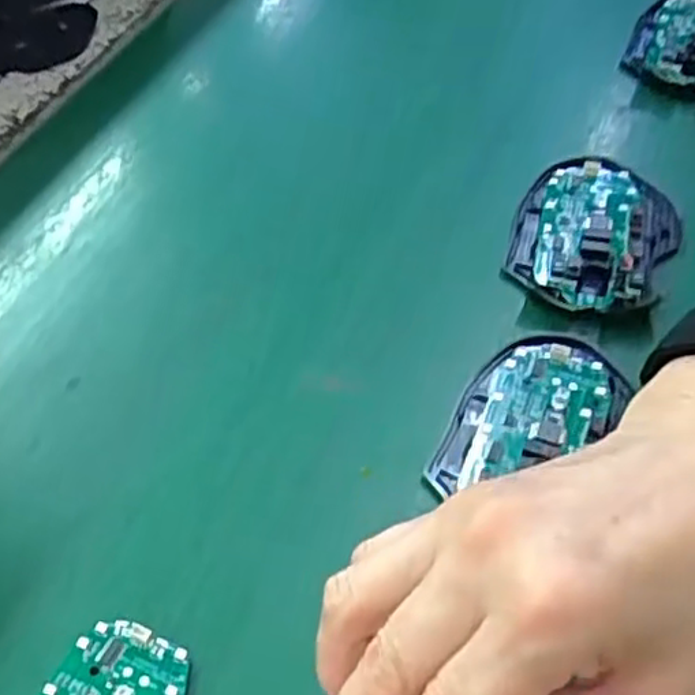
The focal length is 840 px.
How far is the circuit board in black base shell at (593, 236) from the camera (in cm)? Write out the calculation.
Edges: (531, 184), (676, 255)
Real size ~ 7.8 cm
Size in pixels = sqrt((676 - 531)**2 + (255 - 184)**2) = 161 px
Depth = focal length * real size / size in pixels = 840 * 7.8 / 161 = 40.7 cm
